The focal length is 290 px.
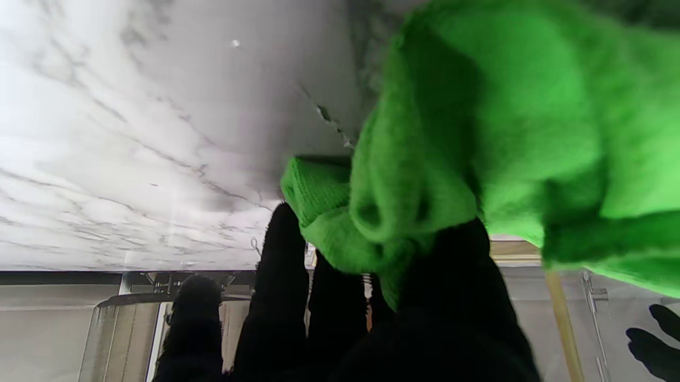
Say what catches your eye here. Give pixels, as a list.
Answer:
- green cloth (477,138)

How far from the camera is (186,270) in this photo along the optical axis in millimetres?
462

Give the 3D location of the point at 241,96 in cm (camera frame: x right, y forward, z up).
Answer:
(-2.3, 7.3, 2.5)

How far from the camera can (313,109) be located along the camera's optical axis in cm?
7.9

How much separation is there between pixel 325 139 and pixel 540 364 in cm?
81.5

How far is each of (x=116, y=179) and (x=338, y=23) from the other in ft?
0.376

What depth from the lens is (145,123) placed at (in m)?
0.082

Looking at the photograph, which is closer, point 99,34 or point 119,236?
point 99,34

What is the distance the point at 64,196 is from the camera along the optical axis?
13.5 cm

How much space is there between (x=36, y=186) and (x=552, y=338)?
0.906m

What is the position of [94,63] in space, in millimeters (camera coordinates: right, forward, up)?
(-50, 61, 28)

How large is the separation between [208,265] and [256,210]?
0.913 feet

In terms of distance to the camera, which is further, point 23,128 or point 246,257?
point 246,257

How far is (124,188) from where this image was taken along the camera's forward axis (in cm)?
12.9

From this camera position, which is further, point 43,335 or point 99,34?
point 43,335

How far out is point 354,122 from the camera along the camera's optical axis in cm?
8.6

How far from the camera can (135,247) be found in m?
0.263

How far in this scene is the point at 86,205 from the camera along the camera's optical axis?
14.9 cm
